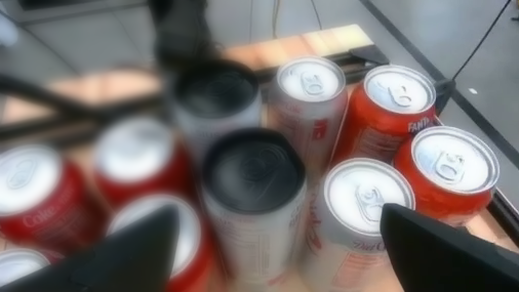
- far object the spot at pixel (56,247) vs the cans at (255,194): spot at pixel (56,247)
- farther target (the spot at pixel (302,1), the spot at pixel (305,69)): spot at pixel (302,1)
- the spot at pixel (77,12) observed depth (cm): 235.6
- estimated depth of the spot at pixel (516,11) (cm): 241.7
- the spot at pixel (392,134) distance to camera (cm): 25.8
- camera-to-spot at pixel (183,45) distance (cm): 50.5
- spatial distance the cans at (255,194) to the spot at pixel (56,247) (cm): 14.7
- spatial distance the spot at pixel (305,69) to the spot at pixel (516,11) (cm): 292.3
